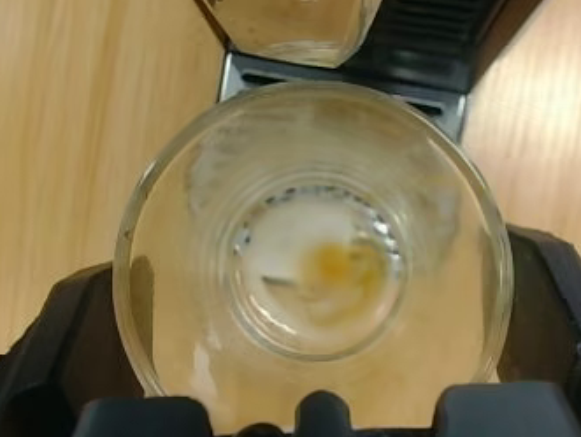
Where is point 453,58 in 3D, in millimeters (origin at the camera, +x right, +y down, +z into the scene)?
(47, -45, 152)

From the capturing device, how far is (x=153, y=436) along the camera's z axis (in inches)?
2.07

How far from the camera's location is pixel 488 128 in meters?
0.200

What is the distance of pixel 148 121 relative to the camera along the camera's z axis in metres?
0.216

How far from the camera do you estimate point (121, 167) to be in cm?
21.7

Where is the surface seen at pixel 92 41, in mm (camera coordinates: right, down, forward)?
(-78, -69, 221)

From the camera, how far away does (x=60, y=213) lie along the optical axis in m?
0.219

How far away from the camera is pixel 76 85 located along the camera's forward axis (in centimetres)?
22.1

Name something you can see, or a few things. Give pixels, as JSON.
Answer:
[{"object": "clear round glass tumbler", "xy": [311, 251]}]

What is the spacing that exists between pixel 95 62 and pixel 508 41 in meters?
0.158

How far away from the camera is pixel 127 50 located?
0.219 meters

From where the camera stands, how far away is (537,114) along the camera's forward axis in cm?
19.8
